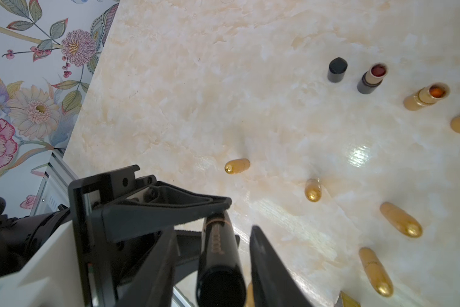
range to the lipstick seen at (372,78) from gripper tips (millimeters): 244
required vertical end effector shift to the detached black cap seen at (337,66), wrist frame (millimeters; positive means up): 34
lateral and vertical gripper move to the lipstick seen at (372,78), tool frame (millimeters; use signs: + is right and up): [177, 28]
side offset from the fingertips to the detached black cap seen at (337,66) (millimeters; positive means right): 156
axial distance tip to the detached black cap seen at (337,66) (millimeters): 200
